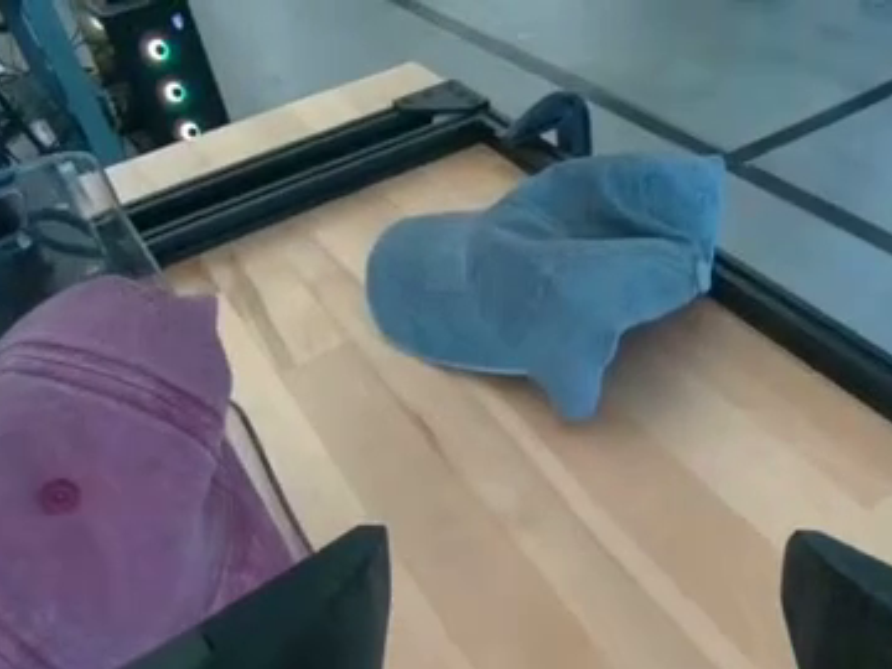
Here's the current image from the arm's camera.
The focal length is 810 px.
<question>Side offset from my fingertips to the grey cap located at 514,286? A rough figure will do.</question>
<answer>left by 12 mm</answer>
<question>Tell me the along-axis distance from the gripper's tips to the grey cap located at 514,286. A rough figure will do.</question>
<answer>319 mm</answer>
